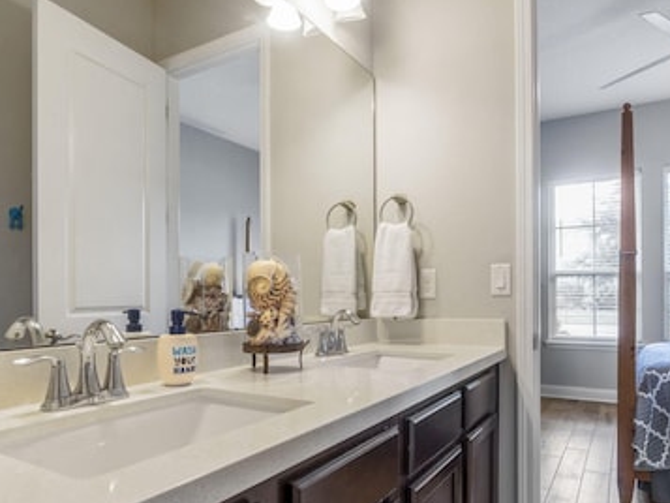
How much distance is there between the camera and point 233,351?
1.39m

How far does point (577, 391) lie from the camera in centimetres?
447

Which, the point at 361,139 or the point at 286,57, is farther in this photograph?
the point at 361,139

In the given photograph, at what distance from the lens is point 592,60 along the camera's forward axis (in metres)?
3.63

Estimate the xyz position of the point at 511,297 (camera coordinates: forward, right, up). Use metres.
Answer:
(1.78, 0.65, -0.17)

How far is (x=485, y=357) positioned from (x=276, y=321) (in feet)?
2.21

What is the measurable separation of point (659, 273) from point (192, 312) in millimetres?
4339

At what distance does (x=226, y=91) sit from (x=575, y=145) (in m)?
4.13

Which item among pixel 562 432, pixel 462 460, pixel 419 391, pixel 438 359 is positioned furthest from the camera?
pixel 562 432

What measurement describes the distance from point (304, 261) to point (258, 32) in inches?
29.6

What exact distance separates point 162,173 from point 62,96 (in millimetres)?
260

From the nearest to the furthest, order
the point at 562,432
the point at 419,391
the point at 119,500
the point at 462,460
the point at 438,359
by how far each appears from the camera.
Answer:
the point at 119,500
the point at 419,391
the point at 462,460
the point at 438,359
the point at 562,432

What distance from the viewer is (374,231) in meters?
2.11

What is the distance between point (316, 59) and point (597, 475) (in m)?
2.56

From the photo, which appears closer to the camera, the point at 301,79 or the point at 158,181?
the point at 158,181

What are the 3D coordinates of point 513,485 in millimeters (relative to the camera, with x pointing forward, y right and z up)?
(1707, 642, -840)

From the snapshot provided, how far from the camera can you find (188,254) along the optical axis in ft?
4.36

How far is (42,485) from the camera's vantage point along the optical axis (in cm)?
53

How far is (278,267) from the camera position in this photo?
1409mm

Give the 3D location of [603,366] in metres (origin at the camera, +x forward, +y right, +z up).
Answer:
(4.37, 2.46, -1.06)

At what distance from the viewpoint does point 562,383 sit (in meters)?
4.57

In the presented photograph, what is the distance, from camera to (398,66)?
2.13 meters
